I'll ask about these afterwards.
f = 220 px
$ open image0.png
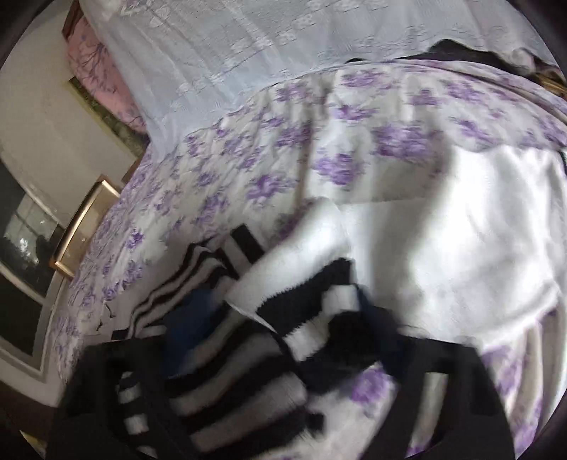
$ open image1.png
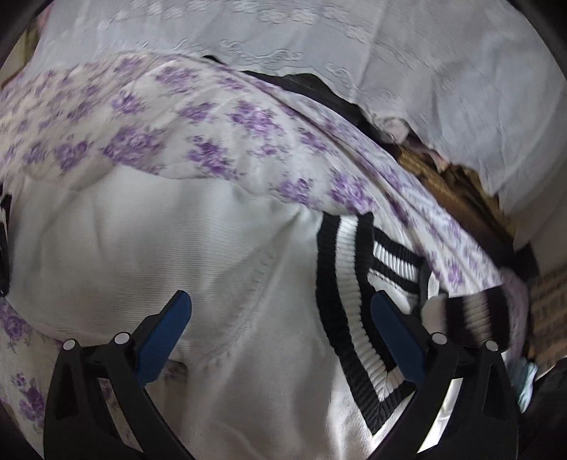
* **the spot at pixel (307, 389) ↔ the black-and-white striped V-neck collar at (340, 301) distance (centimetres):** 9
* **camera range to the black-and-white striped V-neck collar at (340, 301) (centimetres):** 19
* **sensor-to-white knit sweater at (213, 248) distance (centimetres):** 16
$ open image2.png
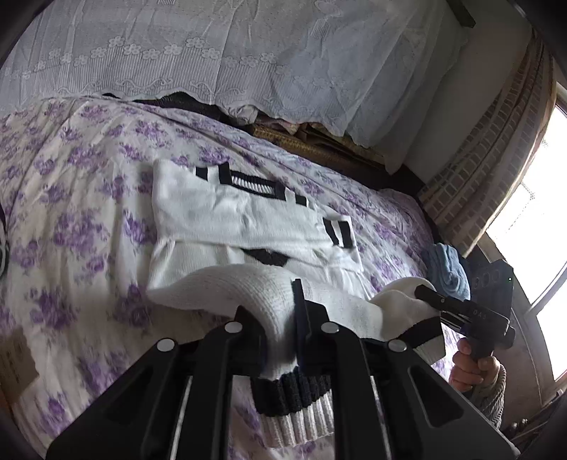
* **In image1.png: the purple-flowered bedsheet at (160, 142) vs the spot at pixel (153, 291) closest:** spot at pixel (153, 291)
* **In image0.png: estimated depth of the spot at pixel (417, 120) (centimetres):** 17
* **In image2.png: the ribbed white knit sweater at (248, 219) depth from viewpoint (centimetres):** 33
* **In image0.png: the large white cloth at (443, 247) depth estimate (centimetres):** 9
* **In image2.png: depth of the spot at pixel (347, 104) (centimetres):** 62
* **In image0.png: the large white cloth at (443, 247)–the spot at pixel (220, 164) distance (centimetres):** 32
